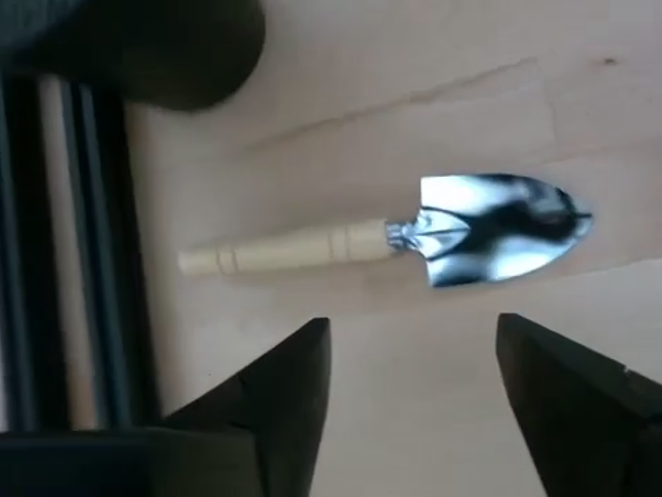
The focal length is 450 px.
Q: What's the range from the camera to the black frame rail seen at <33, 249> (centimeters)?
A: 22.6
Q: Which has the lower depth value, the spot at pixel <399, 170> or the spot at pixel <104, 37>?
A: spot at pixel <104, 37>
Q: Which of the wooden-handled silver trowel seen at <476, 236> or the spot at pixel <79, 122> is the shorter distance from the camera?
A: wooden-handled silver trowel seen at <476, 236>
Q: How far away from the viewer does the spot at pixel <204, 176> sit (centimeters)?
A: 22.1
